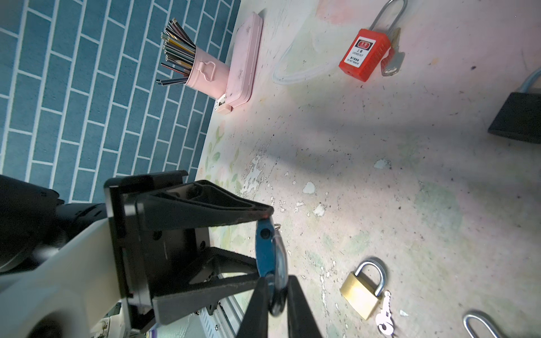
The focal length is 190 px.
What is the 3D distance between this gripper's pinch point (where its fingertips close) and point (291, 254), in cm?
20.5

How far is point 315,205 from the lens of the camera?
0.270m

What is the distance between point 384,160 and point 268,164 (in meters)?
0.203

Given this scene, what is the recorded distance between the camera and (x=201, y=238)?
17.2 centimetres

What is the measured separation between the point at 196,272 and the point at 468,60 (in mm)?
288

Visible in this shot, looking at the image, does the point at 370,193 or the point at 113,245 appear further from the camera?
the point at 370,193

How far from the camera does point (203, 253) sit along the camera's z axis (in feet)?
0.556

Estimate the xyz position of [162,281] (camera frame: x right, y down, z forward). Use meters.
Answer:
(-0.077, 0.067, 0.130)

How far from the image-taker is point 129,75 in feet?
1.770

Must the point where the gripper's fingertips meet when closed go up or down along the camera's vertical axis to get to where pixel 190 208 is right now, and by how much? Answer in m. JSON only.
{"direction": "up", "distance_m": 0.032}

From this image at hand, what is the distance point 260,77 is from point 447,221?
412 millimetres

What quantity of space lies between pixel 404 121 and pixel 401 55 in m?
0.075

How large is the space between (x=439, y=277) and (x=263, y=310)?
0.176 metres

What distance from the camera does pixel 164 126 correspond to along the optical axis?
0.624 metres

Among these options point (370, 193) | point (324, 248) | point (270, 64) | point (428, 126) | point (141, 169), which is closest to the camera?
point (428, 126)

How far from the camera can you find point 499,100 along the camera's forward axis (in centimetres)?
15.4

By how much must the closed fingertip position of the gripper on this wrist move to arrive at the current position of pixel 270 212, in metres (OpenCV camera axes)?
(-0.002, -0.028, 0.033)

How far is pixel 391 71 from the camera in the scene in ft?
0.722

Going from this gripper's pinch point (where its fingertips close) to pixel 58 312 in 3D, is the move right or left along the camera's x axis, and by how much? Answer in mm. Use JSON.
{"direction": "left", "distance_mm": 84}

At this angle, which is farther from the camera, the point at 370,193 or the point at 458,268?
the point at 370,193

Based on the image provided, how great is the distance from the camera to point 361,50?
231mm

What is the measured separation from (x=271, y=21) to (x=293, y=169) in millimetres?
354

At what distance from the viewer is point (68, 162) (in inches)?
20.09

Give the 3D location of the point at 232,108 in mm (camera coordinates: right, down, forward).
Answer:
(-117, -176, 524)

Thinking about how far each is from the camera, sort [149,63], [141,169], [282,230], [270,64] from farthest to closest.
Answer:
[141,169], [149,63], [270,64], [282,230]

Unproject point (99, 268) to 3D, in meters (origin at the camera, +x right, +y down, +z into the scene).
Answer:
(-0.101, 0.049, 0.109)

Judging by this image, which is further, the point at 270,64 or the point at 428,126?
the point at 270,64
